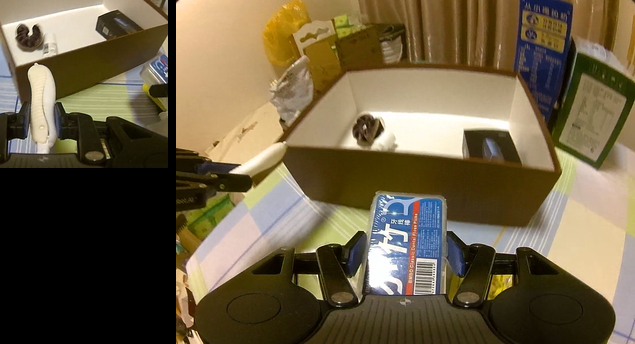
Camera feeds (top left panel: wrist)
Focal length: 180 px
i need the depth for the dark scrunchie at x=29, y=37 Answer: 33.6 centimetres
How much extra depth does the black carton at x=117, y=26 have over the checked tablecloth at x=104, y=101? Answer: 5.6 centimetres
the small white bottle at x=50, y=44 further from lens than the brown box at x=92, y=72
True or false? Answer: true
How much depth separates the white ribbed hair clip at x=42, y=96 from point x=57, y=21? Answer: 28.7 centimetres
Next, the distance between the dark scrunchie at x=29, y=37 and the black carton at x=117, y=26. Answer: 19.7 centimetres
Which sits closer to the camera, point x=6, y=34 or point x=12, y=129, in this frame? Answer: point x=12, y=129
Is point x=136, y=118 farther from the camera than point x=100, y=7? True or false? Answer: false
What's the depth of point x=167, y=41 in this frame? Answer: 47.0 centimetres
